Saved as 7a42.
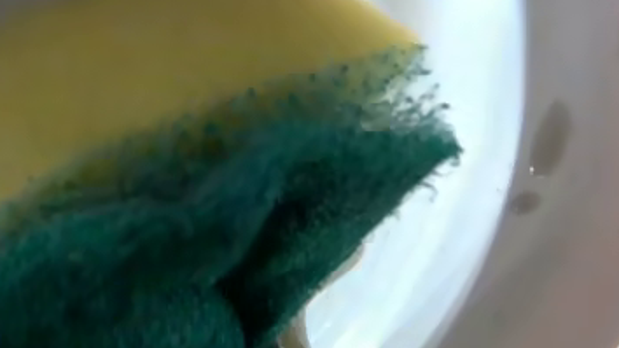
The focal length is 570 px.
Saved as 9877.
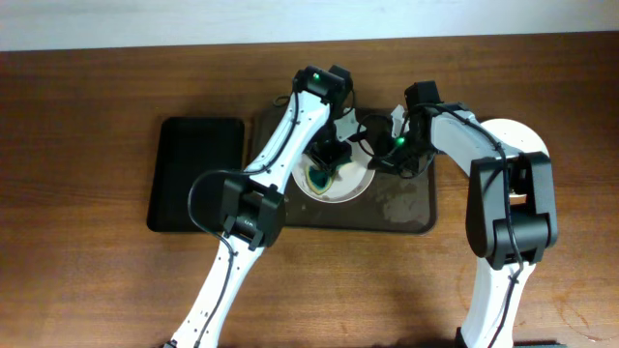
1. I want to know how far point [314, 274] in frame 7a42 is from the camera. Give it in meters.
~0.078 metres.
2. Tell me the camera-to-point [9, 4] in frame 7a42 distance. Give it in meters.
~0.063 metres.
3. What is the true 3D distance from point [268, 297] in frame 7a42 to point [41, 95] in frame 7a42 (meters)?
~0.039 metres.
